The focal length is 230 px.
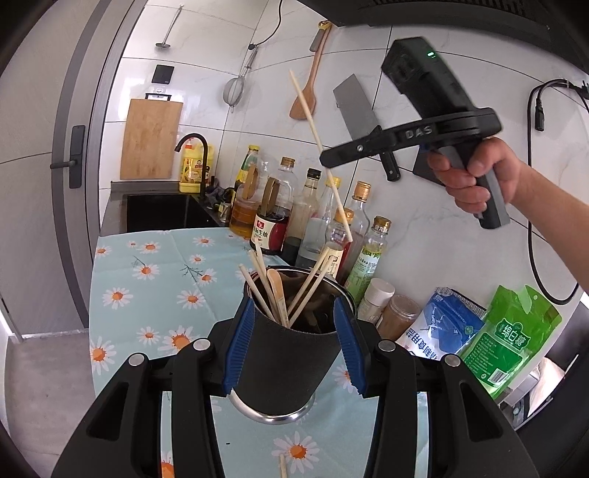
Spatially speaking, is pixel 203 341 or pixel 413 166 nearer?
pixel 203 341

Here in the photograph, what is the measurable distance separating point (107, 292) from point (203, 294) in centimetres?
19.4

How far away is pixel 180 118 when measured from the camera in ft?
2.674

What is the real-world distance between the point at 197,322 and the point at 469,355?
1.558 feet

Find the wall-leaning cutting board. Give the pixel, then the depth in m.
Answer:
(150,139), 0.757 m

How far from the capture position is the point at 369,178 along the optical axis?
0.464 metres

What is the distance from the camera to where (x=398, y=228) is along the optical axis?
42.8 cm

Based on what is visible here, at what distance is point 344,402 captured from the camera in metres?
0.260

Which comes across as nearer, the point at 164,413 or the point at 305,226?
the point at 164,413

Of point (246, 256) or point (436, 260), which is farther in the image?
point (246, 256)

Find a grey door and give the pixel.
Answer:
(48, 154)

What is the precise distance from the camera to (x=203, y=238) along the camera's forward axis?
60.1cm

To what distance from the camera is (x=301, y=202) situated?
53.4 cm

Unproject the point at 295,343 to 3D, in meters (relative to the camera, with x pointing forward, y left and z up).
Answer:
(0.160, 0.000, -0.073)

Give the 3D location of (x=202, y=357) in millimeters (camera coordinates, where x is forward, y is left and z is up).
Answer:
(70, 34, -40)

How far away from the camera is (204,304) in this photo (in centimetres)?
37.5

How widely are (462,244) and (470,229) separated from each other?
32 millimetres

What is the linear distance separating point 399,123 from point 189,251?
0.561 m

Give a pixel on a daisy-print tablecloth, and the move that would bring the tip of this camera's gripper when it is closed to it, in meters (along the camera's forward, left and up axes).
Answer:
(155,279), offset (0.254, 0.278, -0.032)

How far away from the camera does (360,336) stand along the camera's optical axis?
0.087m
